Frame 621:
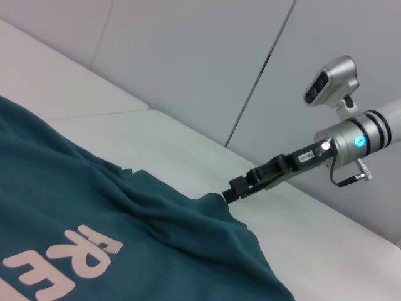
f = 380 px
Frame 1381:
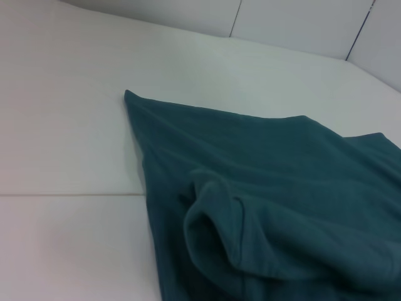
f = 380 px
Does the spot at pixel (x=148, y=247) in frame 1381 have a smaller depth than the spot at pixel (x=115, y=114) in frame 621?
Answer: yes
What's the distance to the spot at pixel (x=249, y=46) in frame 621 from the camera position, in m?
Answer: 0.767
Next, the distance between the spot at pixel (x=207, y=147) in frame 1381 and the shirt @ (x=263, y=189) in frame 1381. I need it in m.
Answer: 0.075
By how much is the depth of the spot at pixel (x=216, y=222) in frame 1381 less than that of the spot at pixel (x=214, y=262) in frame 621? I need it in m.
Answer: 0.200
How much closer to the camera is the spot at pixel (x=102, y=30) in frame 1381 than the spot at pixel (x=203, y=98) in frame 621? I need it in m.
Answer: 0.136
